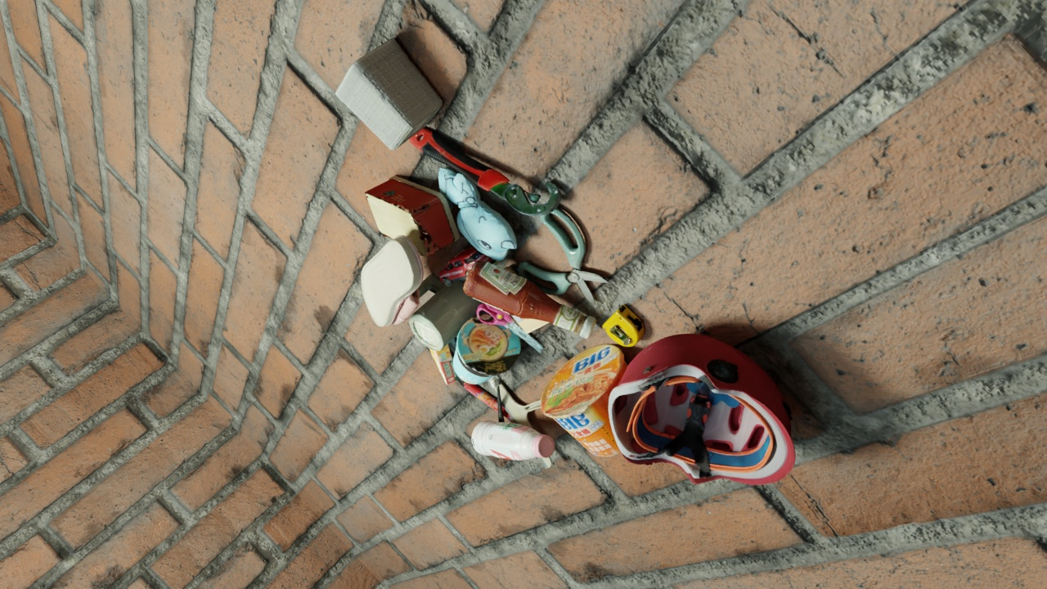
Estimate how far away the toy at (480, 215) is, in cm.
113.8
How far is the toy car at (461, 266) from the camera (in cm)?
122.7
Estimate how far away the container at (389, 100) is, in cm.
106.4
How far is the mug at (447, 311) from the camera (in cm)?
131.5
